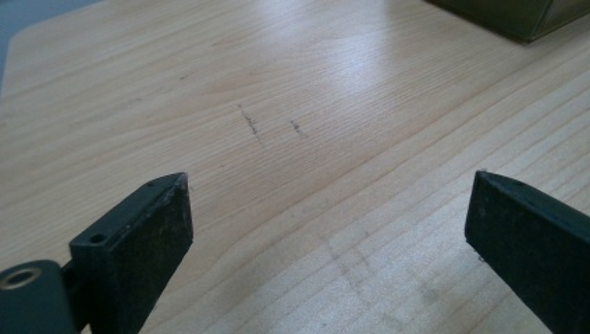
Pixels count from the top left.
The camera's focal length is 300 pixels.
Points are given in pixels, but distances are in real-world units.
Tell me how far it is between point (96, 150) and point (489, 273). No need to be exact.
~8 inches.

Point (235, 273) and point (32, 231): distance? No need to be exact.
~4 inches.

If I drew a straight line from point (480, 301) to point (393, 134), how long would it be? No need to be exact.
~3 inches.

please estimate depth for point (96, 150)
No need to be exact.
~7 inches.

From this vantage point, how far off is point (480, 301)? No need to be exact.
~4 inches.

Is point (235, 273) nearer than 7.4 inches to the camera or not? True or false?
True.

